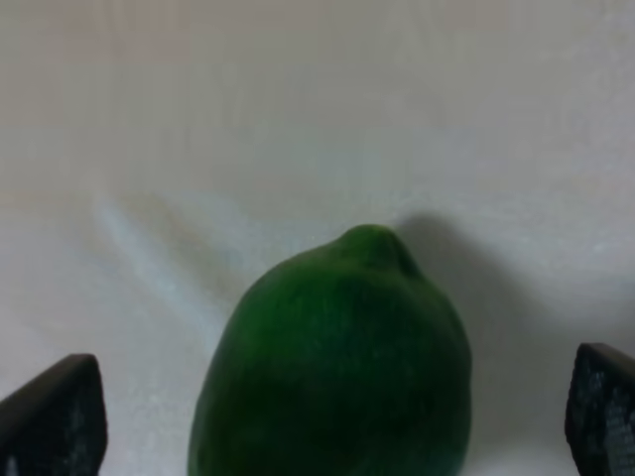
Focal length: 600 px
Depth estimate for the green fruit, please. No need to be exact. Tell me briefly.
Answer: Somewhere near 5 inches.
